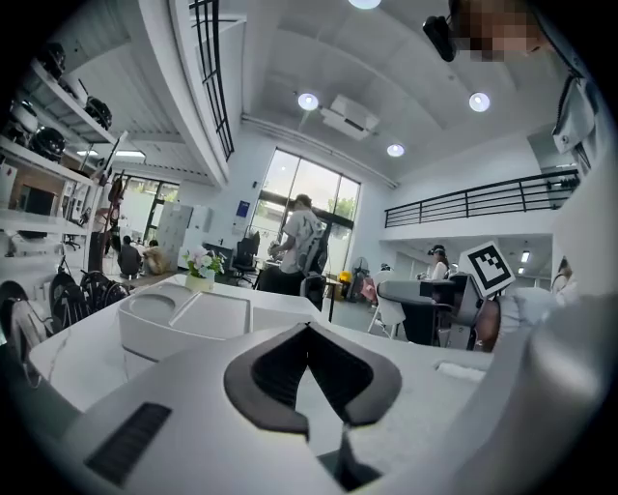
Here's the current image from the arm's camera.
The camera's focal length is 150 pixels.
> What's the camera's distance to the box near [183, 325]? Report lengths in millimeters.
About 186 mm
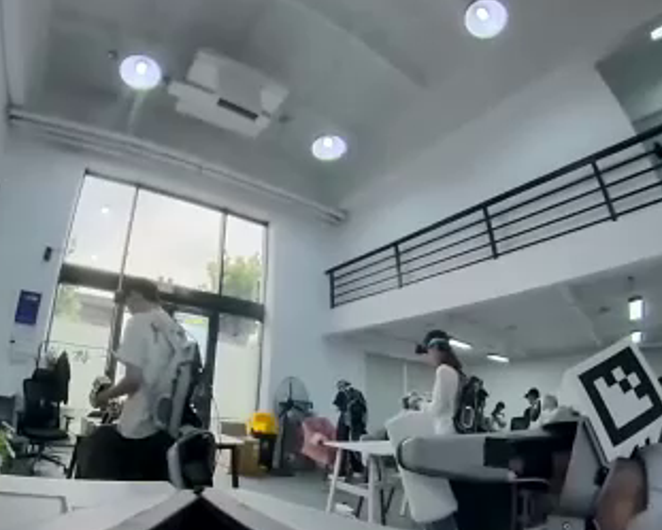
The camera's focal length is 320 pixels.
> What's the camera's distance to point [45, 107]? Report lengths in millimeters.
About 3517 mm
